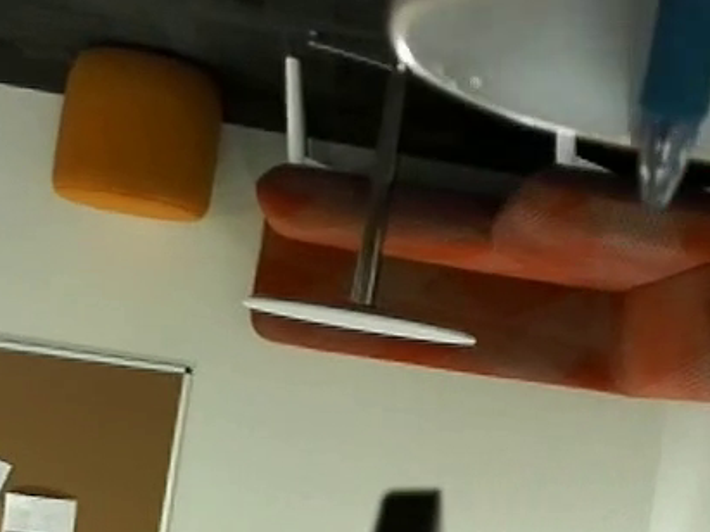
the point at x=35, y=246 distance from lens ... 15.4 feet
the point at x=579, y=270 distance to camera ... 11.7 feet
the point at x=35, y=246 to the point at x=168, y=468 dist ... 3.0 feet
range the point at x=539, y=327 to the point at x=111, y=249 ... 5.1 feet
